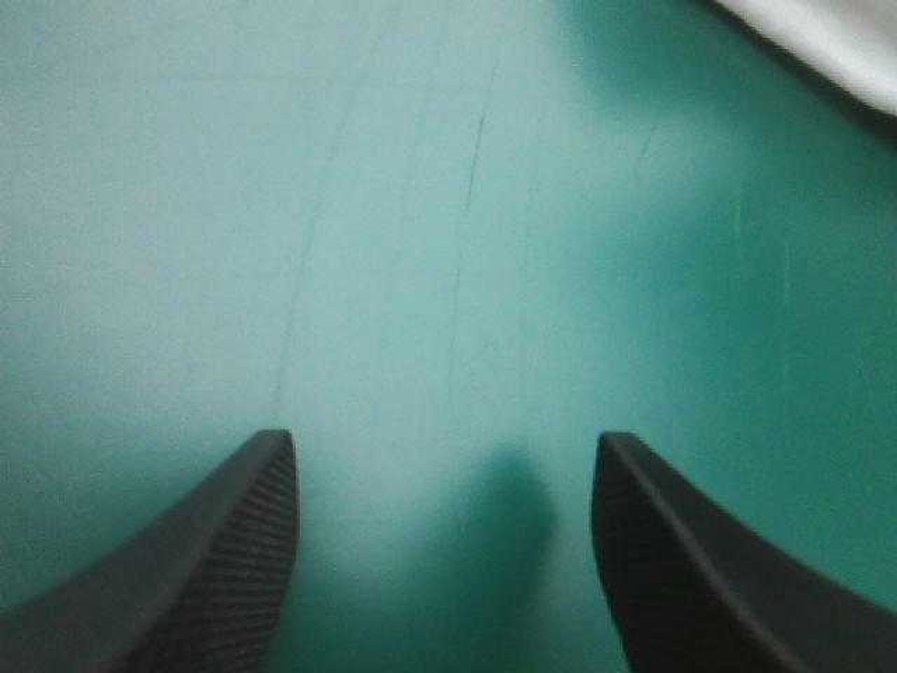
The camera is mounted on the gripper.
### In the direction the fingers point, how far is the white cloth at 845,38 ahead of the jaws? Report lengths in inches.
~3.4 inches.

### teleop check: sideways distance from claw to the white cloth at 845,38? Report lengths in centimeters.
Right: 10.1 centimeters.

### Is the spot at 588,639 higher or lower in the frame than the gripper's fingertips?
Lower.

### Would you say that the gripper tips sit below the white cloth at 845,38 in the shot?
Yes.

